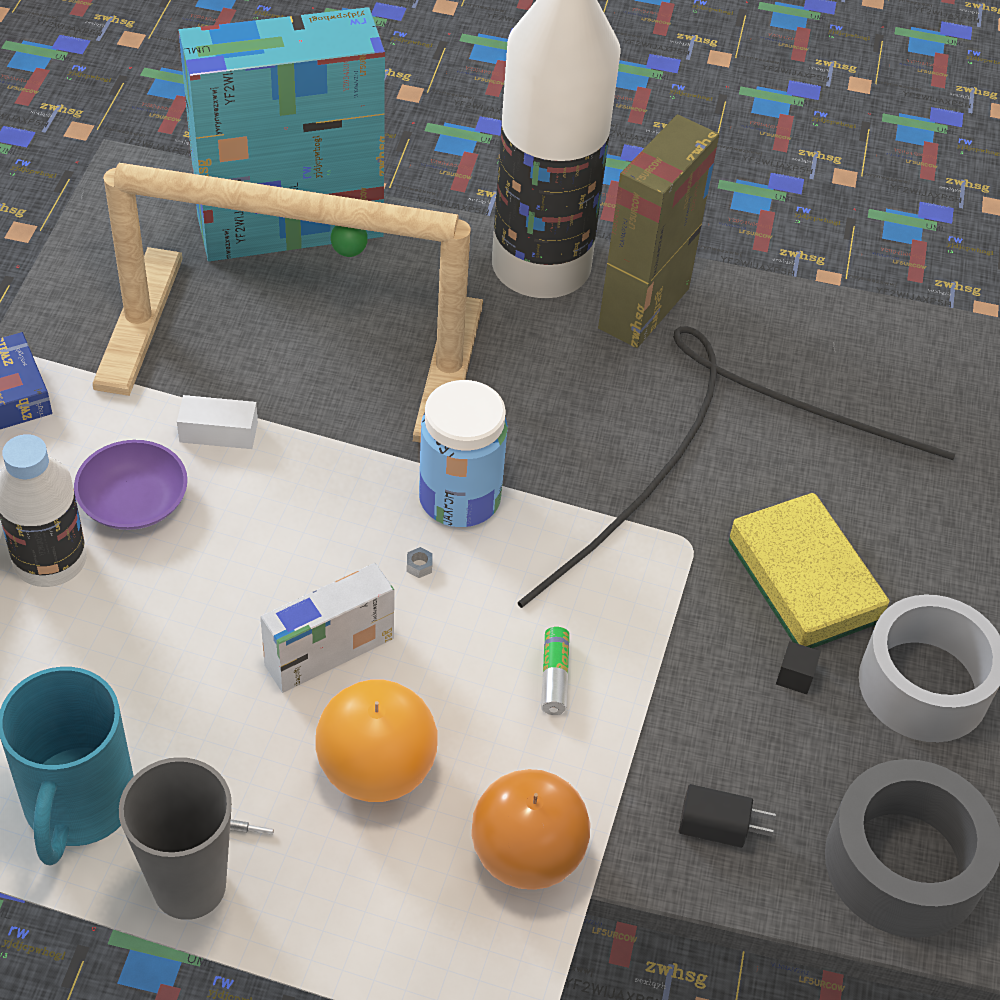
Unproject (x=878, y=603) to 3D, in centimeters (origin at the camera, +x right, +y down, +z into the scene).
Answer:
(28.1, 7.7, 133.9)

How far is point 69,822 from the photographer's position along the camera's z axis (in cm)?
118.4

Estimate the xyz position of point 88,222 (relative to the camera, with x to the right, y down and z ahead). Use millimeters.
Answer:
(-361, -243, 1580)

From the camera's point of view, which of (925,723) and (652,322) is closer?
(925,723)

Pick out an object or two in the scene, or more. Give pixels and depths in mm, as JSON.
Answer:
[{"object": "block", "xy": [217, 422], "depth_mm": 1412}]

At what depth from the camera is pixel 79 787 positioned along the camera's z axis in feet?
3.78

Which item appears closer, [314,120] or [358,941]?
[358,941]

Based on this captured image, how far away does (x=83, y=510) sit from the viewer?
4.455ft

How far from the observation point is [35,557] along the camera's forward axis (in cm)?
130.9

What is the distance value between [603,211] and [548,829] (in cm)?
147.7

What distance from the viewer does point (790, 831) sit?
1250 mm

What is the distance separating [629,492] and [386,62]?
4.684 feet

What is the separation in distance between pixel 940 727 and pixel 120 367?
27.53 inches

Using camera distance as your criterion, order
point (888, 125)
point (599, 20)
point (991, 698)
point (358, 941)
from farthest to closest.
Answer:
point (888, 125), point (599, 20), point (991, 698), point (358, 941)

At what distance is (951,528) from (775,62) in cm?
147.1

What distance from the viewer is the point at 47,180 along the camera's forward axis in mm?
2476

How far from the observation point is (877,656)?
1286 millimetres

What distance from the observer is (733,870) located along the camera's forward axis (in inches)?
48.38
